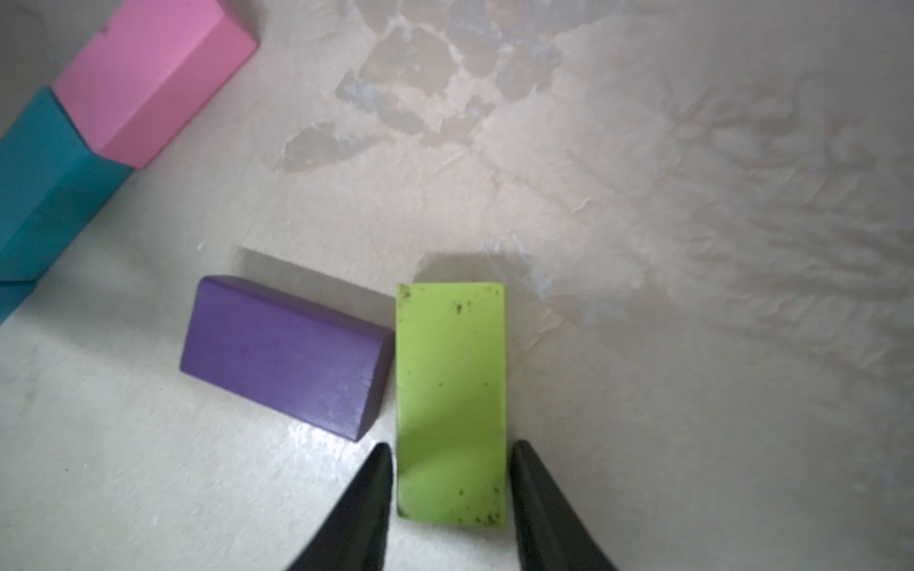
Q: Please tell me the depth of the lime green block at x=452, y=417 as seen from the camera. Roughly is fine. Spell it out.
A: Nine centimetres.
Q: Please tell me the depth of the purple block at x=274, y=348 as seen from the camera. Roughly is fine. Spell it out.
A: Ten centimetres.
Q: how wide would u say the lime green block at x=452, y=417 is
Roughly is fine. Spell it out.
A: Three centimetres.
